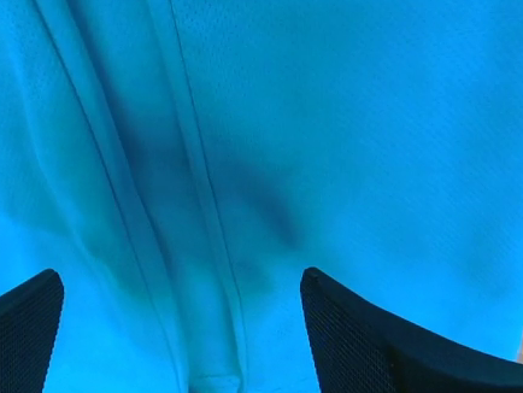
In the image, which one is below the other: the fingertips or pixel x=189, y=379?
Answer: Pixel x=189, y=379.
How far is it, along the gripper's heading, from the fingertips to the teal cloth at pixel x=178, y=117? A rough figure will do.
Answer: Approximately 3 cm.
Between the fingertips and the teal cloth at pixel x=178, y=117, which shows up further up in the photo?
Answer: The teal cloth at pixel x=178, y=117.
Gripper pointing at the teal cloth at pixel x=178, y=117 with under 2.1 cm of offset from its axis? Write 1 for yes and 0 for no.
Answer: 0
